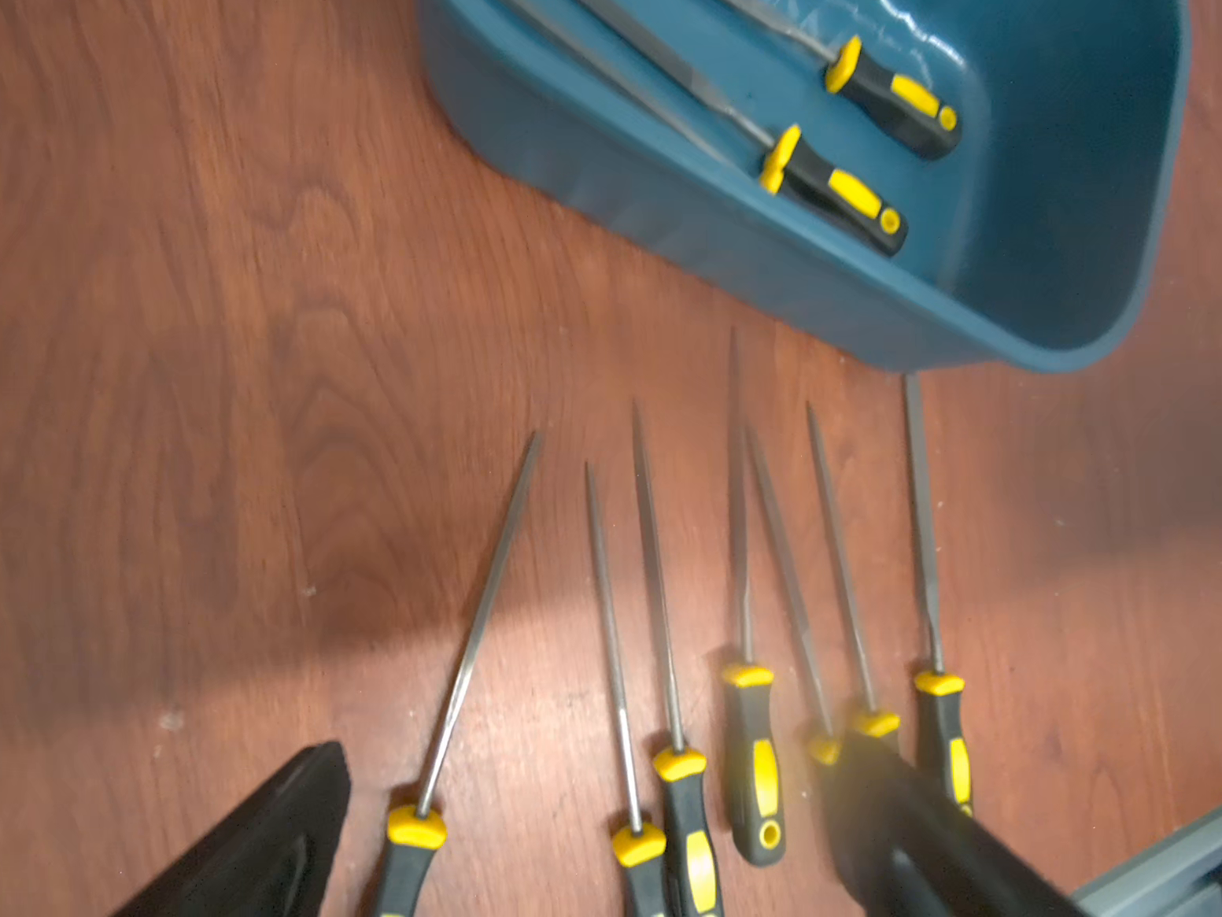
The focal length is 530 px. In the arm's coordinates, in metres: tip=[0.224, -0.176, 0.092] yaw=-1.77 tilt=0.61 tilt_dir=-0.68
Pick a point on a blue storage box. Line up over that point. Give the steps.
Blue storage box: pixel (1055, 59)
Spot straight below the gripper: (521, 633)
Gap right in the image ~ 0.202 m
Gap up in the image ~ 0.201 m
Image right, in the arm's axes = (cos(yaw), sin(yaw)) = (cos(-1.77), sin(-1.77)) = (-0.198, -0.980)
Image up, in the arm's axes = (-sin(yaw), cos(yaw)) = (0.980, -0.198)
Move = gap right * image right + gap up * image up = 0.202 * (-0.198, -0.980) + 0.201 * (0.980, -0.198) = (0.157, -0.238) m
Target = tip + move = (0.224, -0.176) + (0.157, -0.238) = (0.381, -0.414) m
Length of the move = sqrt(0.157**2 + (-0.238)**2) = 0.285 m
Lined up already (within 0.02 m)? 0.285 >= 0.02, so no
